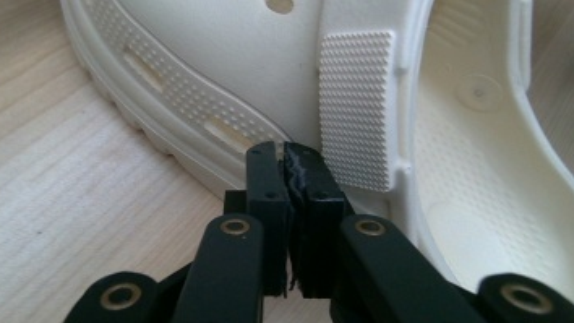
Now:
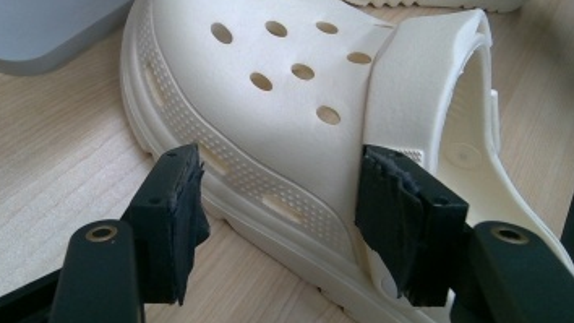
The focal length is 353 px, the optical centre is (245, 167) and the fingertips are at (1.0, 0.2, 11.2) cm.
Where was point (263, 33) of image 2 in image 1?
out of view
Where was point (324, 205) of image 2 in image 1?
[273, 127]
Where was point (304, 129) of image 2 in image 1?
[246, 21]
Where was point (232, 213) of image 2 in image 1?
[177, 145]
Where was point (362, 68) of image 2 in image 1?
out of view
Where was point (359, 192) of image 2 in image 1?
[316, 105]
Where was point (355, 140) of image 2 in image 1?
[311, 33]
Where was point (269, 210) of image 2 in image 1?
[215, 138]
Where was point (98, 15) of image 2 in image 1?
out of view
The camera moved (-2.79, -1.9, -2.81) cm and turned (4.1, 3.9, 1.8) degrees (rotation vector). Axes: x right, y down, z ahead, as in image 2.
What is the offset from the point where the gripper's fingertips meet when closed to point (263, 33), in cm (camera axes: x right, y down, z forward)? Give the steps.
Match in image 1: out of view, so can't triangulate
Depth by eye: about 13.1 cm
Right of the camera = (x - centre x) * depth / focal length = (263 - 245) * 13.1 / 353 = 0.7 cm
Down from the camera = (y - centre y) * depth / focal length = (33 - 167) * 13.1 / 353 = -5.0 cm
From the fingertips = (right, down, depth) - fingertips = (0.7, -5.0, 13.1) - (1.0, 0.2, 11.2) = (-0.3, -5.2, 1.9) cm
If I closed now, would that point be between the fingertips? no
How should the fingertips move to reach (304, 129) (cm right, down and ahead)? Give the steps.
Match in image 1: (246, 21)
Lens distortion: small
Corrected for the turn = (246, 21) rotated by (-4.1, -3.9, -1.8) degrees = (218, 50)
Disparity in x = 218 - 304 = -86 px
Pixels from centre = 218 - 245 = -27 px
Depth = (focal length * move right - pixels from centre * move ahead) / disparity = (353 * (-2.79) - (-27) * (-2.81)) / (-86) = (-984.87 - 75.87) / (-86) = -1060.74 / (-86) = 12.3 cm
Right of the camera = (x - centre x) * depth / focal length = (304 - 245) * 12.3 / 353 = 2.1 cm
Down from the camera = (y - centre y) * depth / focal length = (129 - 167) * 12.3 / 353 = -1.3 cm
From the fingertips = (right, down, depth) - fingertips = (2.1, -1.3, 12.3) - (1.0, 0.2, 11.2) = (1.1, -1.5, 1.1) cm
If I closed now, would that point be between the fingertips? no
